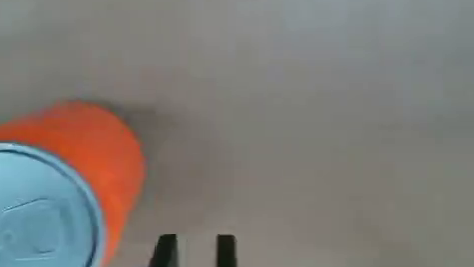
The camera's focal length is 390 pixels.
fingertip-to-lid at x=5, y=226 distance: 26cm
